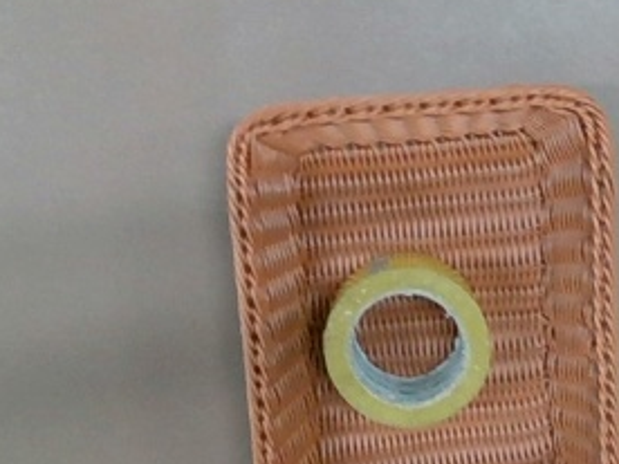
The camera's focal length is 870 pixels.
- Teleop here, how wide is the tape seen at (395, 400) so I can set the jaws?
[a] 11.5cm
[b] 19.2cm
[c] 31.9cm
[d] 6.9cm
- [a] 11.5cm
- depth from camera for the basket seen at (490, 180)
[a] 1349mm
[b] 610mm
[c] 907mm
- [b] 610mm
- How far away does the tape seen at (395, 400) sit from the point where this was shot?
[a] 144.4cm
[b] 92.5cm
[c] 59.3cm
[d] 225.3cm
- [c] 59.3cm
